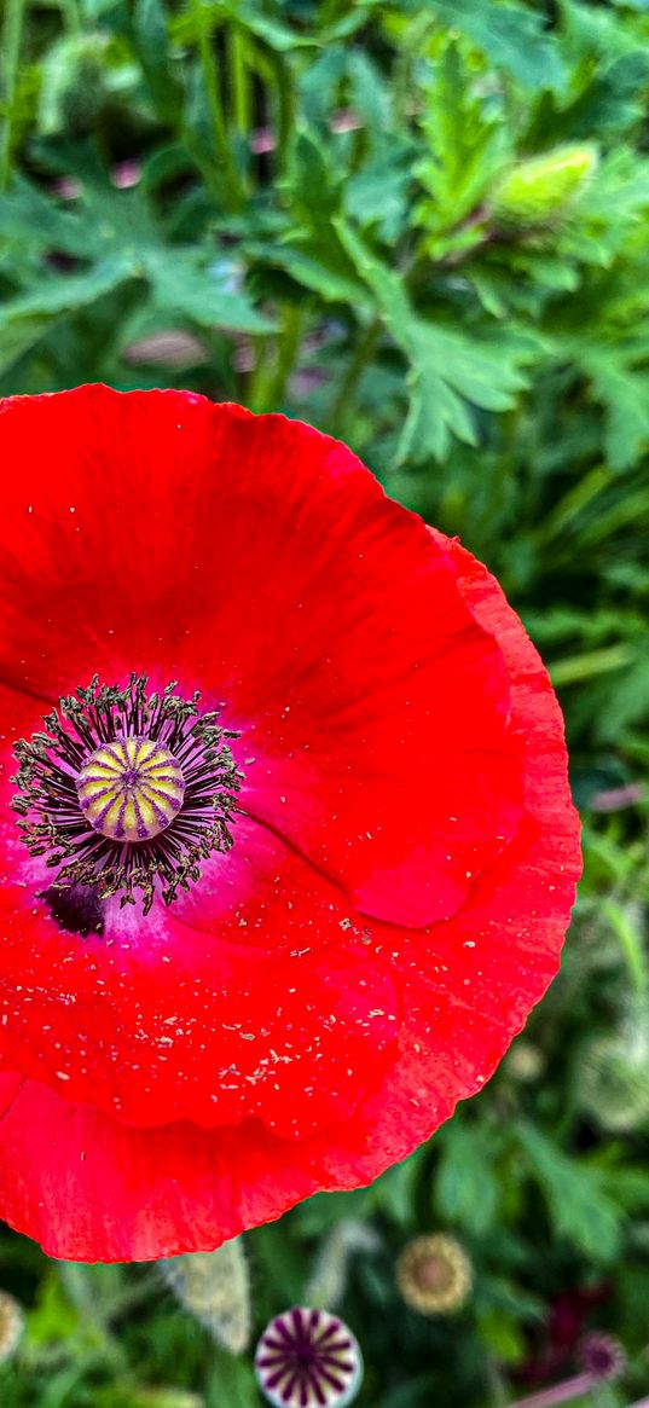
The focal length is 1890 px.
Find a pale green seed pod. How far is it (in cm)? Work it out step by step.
Location: (214, 1291)
Edges: (193, 1252), (245, 1348)
Apparent size = √((245 - 193)² + (1348 - 1252)²) = 109 px
True size ≈ 1.9 cm
Distance = focal length × true size / apparent size = 1890 × 1.9 / 109 = 32.9 cm
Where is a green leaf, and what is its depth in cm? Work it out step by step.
Location: (440, 361)
Edges: (341, 219), (476, 438)
Apparent size = √((476 - 341)² + (438 - 219)²) = 257 px
True size ≈ 5.3 cm
Distance = focal length × true size / apparent size = 1890 × 5.3 / 257 = 39.0 cm
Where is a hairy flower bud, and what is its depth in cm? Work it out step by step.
Location: (544, 185)
Edges: (494, 214), (596, 152)
Apparent size = √((596 - 494)² + (214 - 152)²) = 119 px
True size ≈ 2.4 cm
Distance = focal length × true size / apparent size = 1890 × 2.4 / 119 = 38.1 cm
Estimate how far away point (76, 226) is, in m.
0.429
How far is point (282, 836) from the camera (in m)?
0.334
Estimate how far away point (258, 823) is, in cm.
33.7
